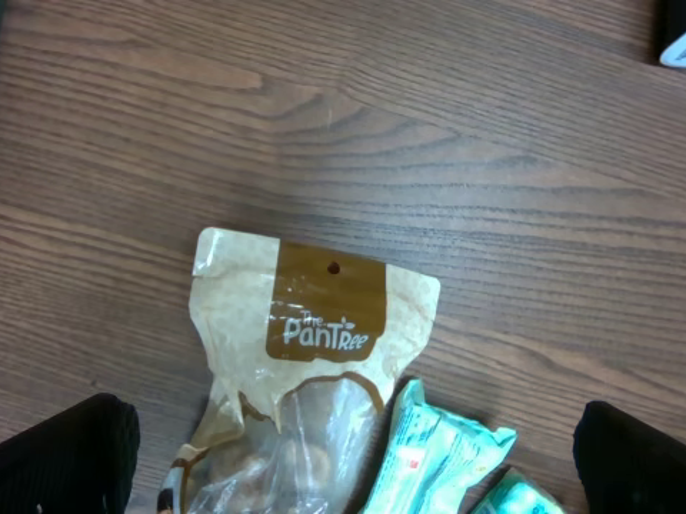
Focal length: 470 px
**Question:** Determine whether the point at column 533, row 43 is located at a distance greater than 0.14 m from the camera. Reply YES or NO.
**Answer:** YES.

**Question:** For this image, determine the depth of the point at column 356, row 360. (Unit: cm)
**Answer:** 26.9 cm.

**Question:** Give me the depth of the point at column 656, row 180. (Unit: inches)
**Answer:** 12.2 in.

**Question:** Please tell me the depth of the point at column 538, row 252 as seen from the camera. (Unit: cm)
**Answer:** 30.8 cm.

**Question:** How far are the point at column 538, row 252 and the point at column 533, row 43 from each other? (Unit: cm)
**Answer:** 13.8 cm.

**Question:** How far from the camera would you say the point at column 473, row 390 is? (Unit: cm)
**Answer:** 31.0 cm.

